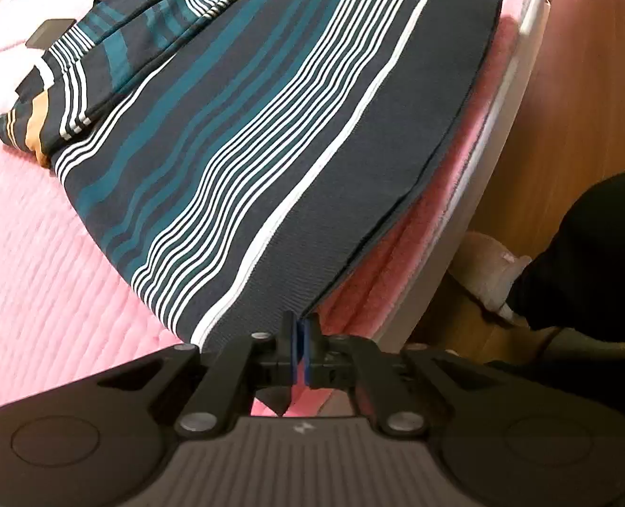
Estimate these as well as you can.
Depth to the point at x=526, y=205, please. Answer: ~35.4 inches.
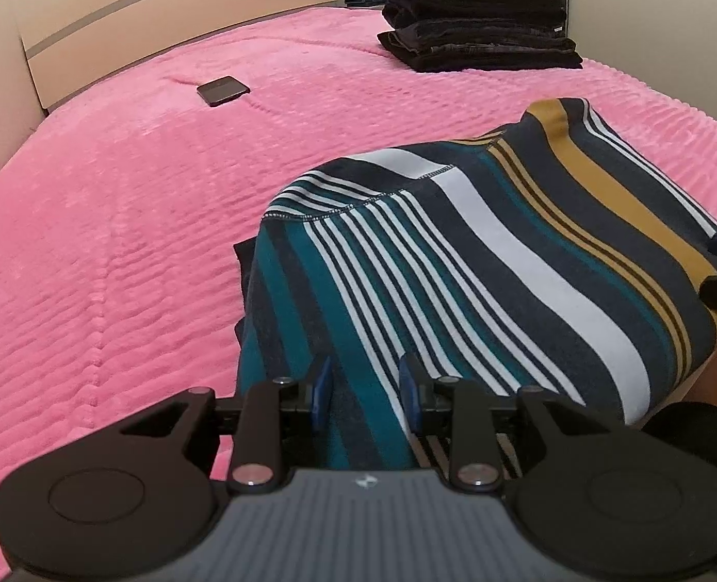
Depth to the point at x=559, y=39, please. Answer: ~20.6 inches.
